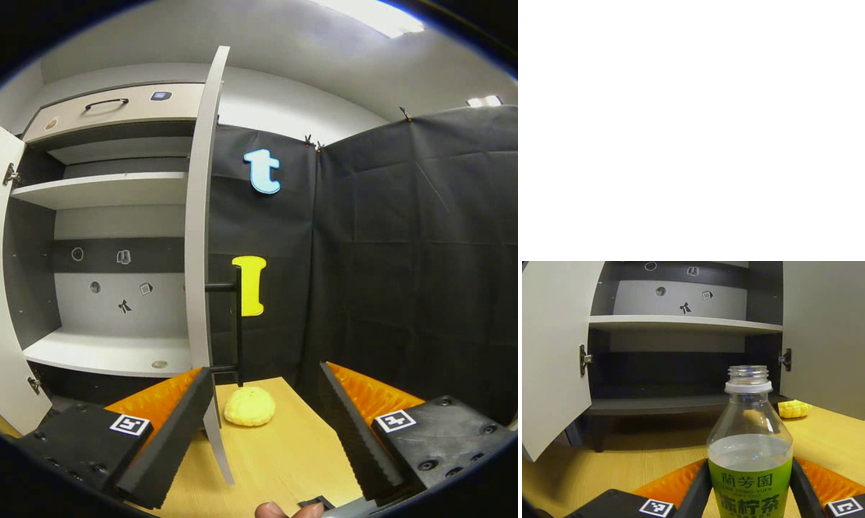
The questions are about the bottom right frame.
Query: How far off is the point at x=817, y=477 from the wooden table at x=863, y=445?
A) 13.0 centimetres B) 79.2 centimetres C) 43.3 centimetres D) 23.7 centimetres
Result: C)
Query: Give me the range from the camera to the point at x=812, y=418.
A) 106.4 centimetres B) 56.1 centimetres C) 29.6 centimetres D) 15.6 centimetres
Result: B)
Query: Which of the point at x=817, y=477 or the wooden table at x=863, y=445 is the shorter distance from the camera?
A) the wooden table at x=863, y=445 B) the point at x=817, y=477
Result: B)
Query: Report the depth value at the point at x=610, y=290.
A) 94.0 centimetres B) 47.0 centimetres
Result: B)
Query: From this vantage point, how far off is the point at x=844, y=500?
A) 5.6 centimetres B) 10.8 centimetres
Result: A)
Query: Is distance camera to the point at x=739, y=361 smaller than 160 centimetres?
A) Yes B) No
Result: A)
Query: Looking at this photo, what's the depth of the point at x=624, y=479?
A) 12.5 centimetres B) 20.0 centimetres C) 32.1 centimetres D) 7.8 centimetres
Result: C)
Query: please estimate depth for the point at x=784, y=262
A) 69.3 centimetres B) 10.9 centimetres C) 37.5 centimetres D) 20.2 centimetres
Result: C)
